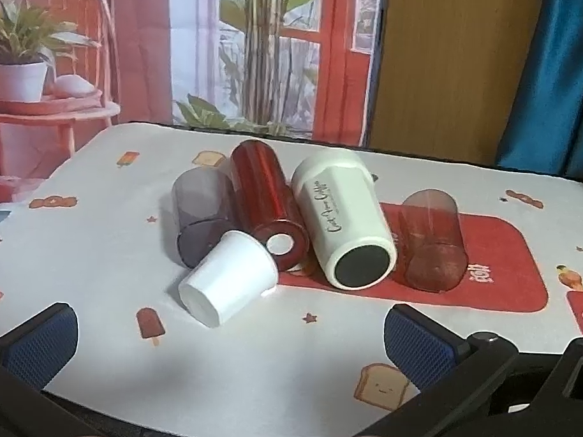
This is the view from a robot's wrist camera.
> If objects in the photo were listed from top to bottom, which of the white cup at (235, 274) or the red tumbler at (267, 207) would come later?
the white cup
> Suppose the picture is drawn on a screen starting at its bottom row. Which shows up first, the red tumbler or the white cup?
the white cup
